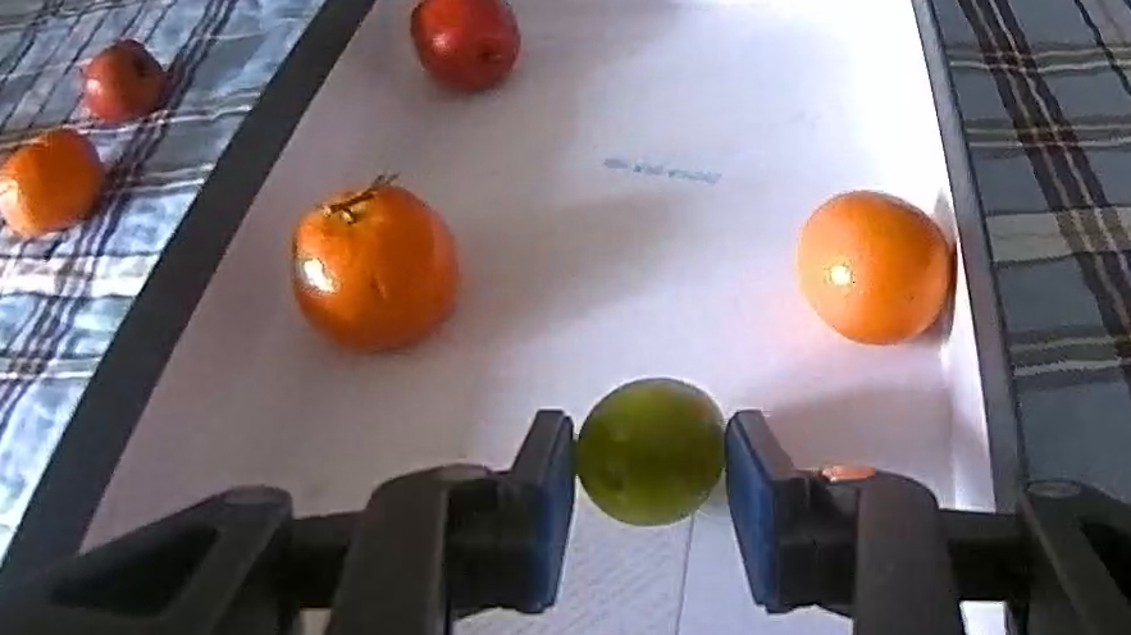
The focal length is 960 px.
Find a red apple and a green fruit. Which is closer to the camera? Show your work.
Red apple: at (465, 32), depth ≈ 28.0 cm
Green fruit: at (648, 452), depth ≈ 14.2 cm
Comparison: 14.2 < 28.0
Answer: green fruit
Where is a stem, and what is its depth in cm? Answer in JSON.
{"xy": [360, 199], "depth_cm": 20.9}
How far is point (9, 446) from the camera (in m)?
0.208
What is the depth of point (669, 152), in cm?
25.7
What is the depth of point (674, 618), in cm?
16.3
